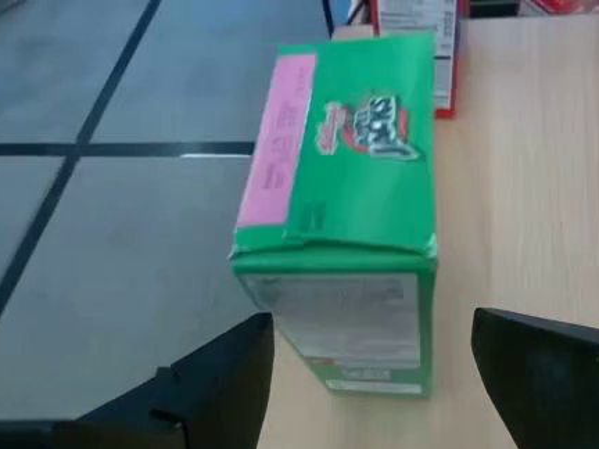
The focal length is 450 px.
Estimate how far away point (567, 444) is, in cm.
7.1
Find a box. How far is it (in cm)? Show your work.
Pixel: (333, 255)
Opposite edges: (239, 215), (433, 215)
Apparent size = 433 - 239 = 194 px
Actual size: about 3.8 cm
Distance from the camera = focal length * actual size / apparent size = 450 * 3.8 / 194 = 8.8 cm
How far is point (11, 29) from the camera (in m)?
2.46
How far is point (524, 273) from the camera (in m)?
0.20
